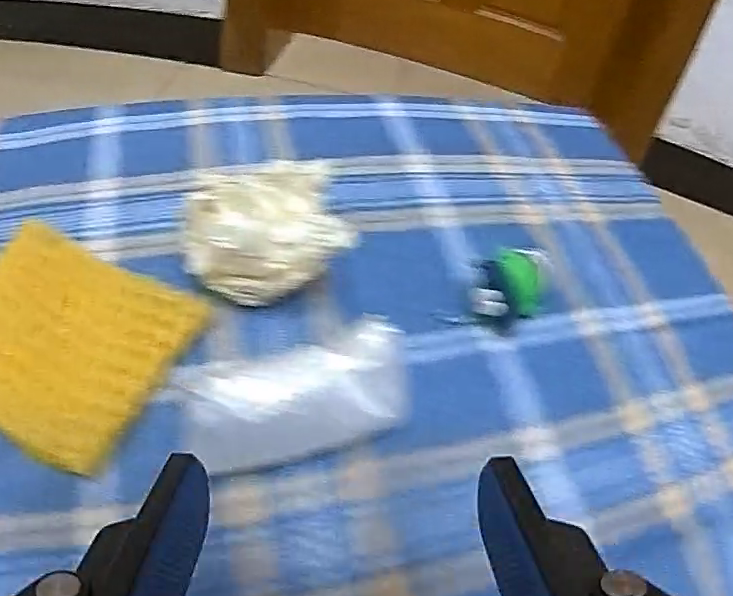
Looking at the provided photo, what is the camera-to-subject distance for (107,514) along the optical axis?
167 mm

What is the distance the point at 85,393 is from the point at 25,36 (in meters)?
1.559

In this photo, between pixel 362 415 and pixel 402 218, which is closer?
pixel 362 415

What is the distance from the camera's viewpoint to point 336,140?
0.303m

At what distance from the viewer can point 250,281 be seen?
0.209 meters

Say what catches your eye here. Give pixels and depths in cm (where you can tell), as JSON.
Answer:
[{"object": "yellow cloth", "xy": [64, 340], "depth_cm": 18.8}, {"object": "crumpled cream paper ball", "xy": [264, 235], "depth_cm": 20.0}, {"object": "clear plastic bag", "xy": [299, 400]}, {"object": "small green wrapper", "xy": [509, 280], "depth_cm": 23.5}]

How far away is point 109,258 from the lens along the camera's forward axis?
9.07 inches

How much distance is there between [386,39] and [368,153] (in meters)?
1.280

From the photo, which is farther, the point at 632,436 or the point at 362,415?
the point at 632,436

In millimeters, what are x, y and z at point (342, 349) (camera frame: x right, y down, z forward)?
(-7, 16, 186)

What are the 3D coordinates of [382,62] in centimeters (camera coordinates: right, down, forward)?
(4.2, -58.4, 144.8)

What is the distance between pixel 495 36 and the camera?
4.487ft

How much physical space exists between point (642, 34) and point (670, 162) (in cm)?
30.2

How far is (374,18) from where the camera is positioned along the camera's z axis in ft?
4.615

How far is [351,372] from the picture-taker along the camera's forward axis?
183mm

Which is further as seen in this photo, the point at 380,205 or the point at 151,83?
the point at 151,83

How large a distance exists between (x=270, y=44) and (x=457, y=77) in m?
0.469

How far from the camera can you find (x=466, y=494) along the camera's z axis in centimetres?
19.3
